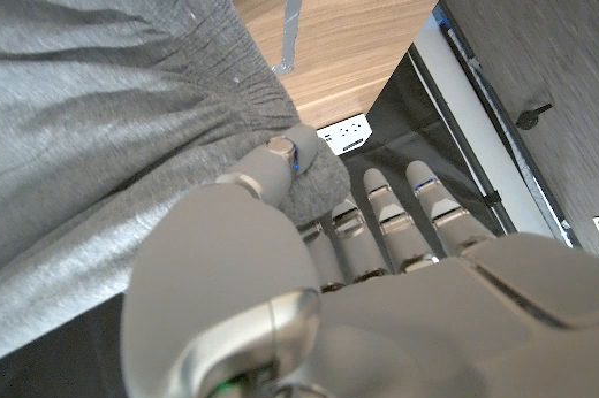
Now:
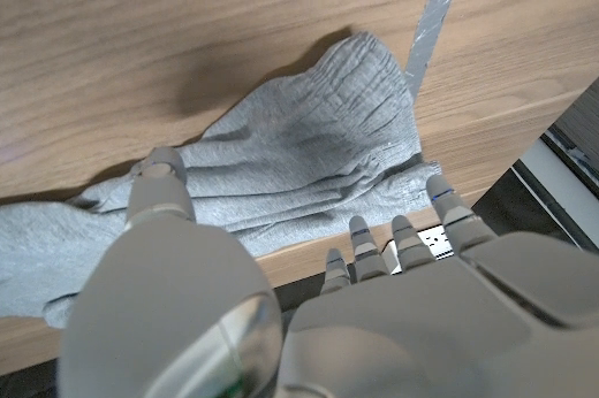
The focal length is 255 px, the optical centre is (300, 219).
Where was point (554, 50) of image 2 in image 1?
out of view
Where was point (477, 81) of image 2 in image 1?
out of view
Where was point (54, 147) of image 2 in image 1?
out of view
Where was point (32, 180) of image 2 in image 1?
out of view
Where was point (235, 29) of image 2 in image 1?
out of view
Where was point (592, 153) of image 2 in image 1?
[484, 61]
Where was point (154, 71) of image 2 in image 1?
out of view
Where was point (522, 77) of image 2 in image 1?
out of view
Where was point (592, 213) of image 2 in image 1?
[476, 117]
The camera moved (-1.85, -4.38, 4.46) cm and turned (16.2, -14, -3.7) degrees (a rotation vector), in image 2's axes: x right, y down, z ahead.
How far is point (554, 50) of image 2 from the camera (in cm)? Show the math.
Match in image 1: out of view, so can't triangulate
Depth by eye ≈ 20.8 cm
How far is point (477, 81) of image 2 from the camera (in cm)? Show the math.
Match in image 1: out of view, so can't triangulate
Depth by eye ≈ 21.2 cm
